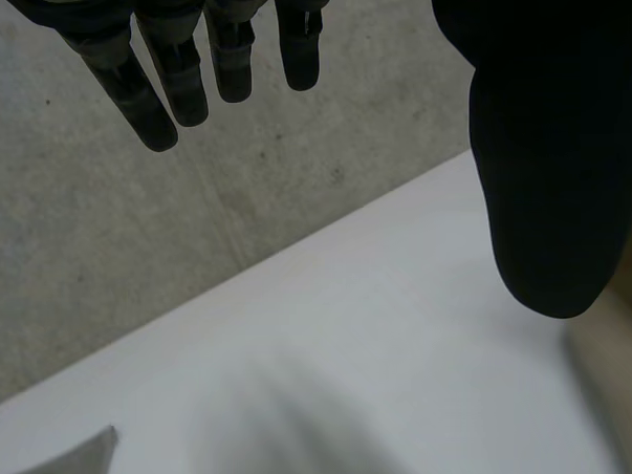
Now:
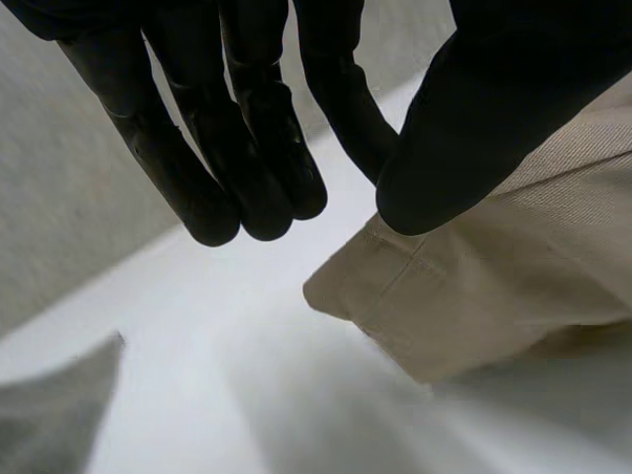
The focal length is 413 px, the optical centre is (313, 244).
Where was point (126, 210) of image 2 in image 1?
[134, 277]
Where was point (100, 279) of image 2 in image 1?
[95, 355]
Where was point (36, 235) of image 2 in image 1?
[30, 301]
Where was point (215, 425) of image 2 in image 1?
out of view
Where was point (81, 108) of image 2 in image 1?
[101, 167]
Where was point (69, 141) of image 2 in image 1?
[84, 200]
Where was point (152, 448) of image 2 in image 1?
out of view
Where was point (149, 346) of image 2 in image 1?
[148, 443]
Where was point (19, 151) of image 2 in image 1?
[28, 208]
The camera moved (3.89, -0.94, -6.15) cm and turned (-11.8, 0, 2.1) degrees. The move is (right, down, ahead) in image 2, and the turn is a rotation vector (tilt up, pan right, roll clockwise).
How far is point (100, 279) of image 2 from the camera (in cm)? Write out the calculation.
Match in image 1: (95, 355)
Lens distortion: small
Corrected for the turn = (95, 355) rotated by (11.8, 0, -2.1) degrees = (105, 275)
Shift in x = 105 - 100 = 5 px, too small to triangulate
Estimated depth: about 62.6 cm
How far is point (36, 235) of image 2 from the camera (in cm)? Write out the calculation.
Match in image 1: (30, 301)
Lens distortion: small
Corrected for the turn = (30, 301) rotated by (11.8, 0, -2.1) degrees = (33, 226)
Shift in y = 226 - 235 = -9 px, too small to triangulate
Estimated depth: about 57.8 cm
